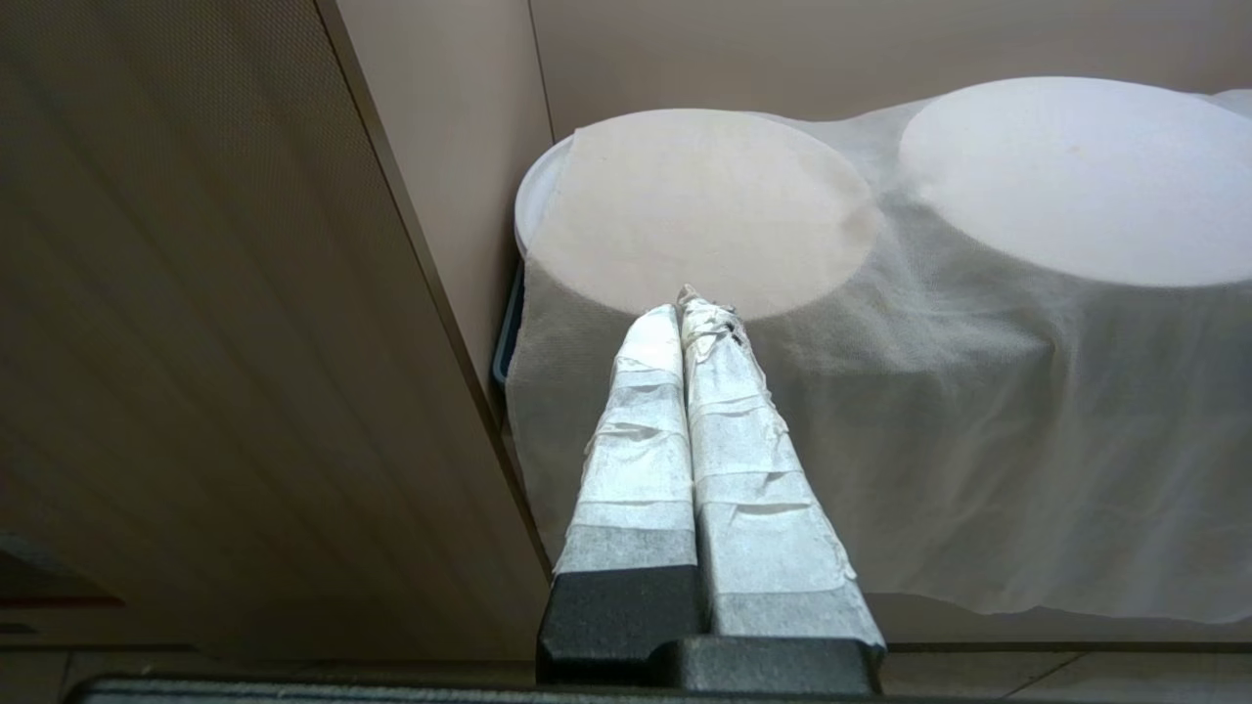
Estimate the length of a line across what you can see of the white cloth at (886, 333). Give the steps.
Actual size: about 38.7 cm
Edges: (875, 593), (896, 106)
Apparent size = sqrt((896 - 875)^2 + (593 - 106)^2) = 487 px
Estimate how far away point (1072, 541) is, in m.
0.45
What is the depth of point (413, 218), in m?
0.27
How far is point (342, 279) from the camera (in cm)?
29.3
